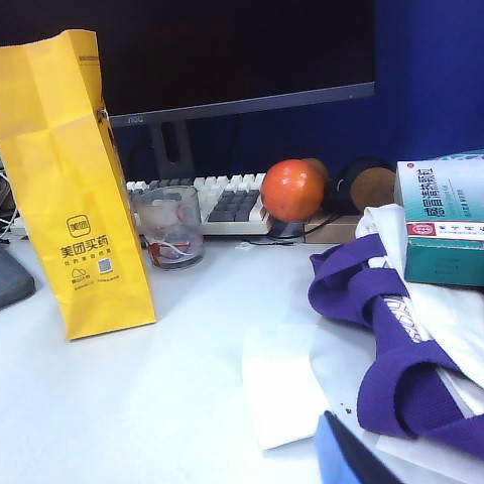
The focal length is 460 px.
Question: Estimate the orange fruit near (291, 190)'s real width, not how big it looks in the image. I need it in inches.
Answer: The breadth of the orange fruit near (291, 190) is about 2.9 inches.

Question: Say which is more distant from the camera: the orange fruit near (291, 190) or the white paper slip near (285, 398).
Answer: When the orange fruit near (291, 190) and the white paper slip near (285, 398) are compared by camera distance, the farther is the orange fruit.

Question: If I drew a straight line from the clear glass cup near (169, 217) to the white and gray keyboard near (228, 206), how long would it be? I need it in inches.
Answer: The direct distance between the clear glass cup near (169, 217) and the white and gray keyboard near (228, 206) works out to 4.7 inches.

